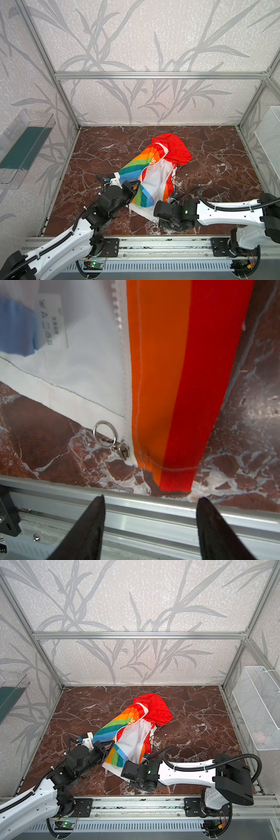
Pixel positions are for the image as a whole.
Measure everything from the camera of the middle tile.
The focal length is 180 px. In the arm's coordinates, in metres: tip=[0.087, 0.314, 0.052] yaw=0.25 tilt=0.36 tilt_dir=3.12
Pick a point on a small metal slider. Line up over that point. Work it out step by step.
Small metal slider: at (122, 450)
Going straight down, the gripper lands at: (160, 469)
Error right in the picture ≈ -0.035 m
Error up in the picture ≈ -0.002 m
Picture right, in the arm's axes = (cos(yaw), sin(yaw)) = (cos(0.25), sin(0.25)) = (0.969, 0.247)
Picture up, in the arm's axes = (-sin(yaw), cos(yaw)) = (-0.247, 0.969)
Move = error right × picture right + error up × picture up = -0.035 × (0.969, 0.247) + (-0.002) × (-0.247, 0.969) = (-0.033, -0.011) m
Goal = tip + move = (0.087, 0.314) + (-0.033, -0.011) = (0.054, 0.303) m
Length of the move = √((-0.033)² + (-0.011)²) = 0.035 m
Lined up before moving (within 0.02 m)? 0.035 ≥ 0.02, so no
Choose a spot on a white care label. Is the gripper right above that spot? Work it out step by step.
White care label: at (51, 324)
Going straight down, the gripper lands at: (160, 469)
Error right in the picture ≈ -0.081 m
Error up in the picture ≈ 0.085 m
Picture right, in the arm's axes = (cos(yaw), sin(yaw)) = (cos(0.25), sin(0.25)) = (0.969, 0.247)
Picture up, in the arm's axes = (-sin(yaw), cos(yaw)) = (-0.247, 0.969)
Move = error right × picture right + error up × picture up = -0.081 × (0.969, 0.247) + 0.085 × (-0.247, 0.969) = (-0.099, 0.062) m
Goal = tip + move = (0.087, 0.314) + (-0.099, 0.062) = (-0.012, 0.376) m
Length of the move = √((-0.099)² + 0.062²) = 0.117 m
Lined up (within 0.02 m)? 0.117 ≥ 0.02, so no
